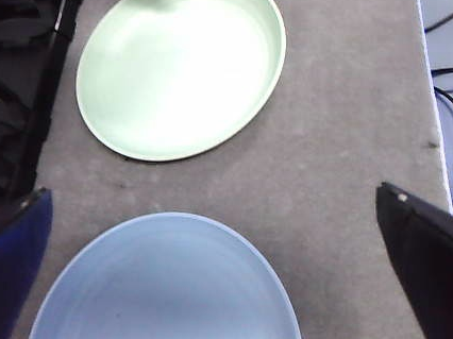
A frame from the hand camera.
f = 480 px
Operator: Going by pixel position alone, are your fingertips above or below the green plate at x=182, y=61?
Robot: below
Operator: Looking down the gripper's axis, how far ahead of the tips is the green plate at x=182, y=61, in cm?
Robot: around 32.5 cm
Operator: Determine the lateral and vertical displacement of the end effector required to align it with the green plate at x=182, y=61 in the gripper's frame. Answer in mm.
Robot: 31 mm left and 50 mm down
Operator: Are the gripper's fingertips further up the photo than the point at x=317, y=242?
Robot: yes
